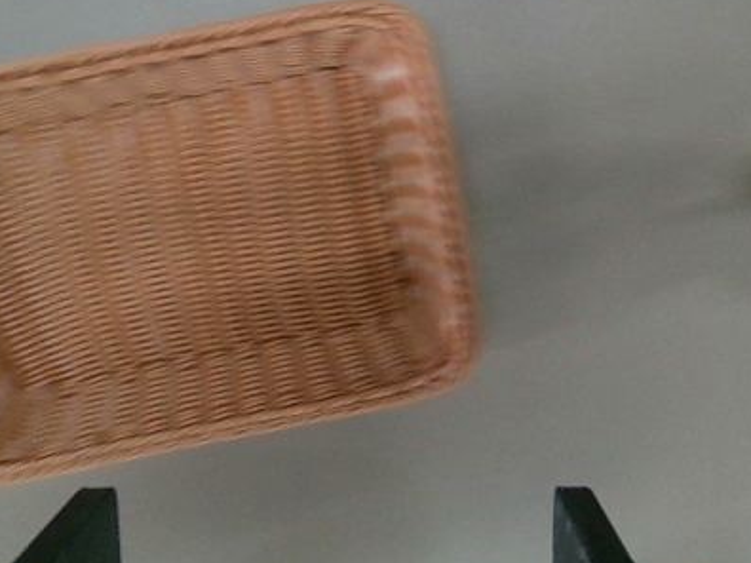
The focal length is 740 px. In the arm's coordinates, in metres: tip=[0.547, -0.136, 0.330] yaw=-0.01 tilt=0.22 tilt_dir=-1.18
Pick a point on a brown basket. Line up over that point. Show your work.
Brown basket: pixel (177, 240)
Spot straight below the gripper: (323, 177)
Offset right in the picture ≈ -0.097 m
Offset up in the picture ≈ -0.038 m
Picture right, in the arm's axes = (cos(yaw), sin(yaw)) = (cos(-0.01), sin(-0.01)) = (1.000, -0.010)
Picture up, in the arm's axes = (-sin(yaw), cos(yaw)) = (0.010, 1.000)
Move = offset right * picture right + offset up * picture up = -0.097 * (1.000, -0.010) + (-0.038) * (0.010, 1.000) = (-0.097, -0.037) m
Goal = tip + move = (0.547, -0.136) + (-0.097, -0.037) = (0.450, -0.173) m
Distance to move = sqrt((-0.097)^2 + (-0.037)^2) = 0.104 m
Already lined up (within 0.02 m)? 0.104 >= 0.02, so no
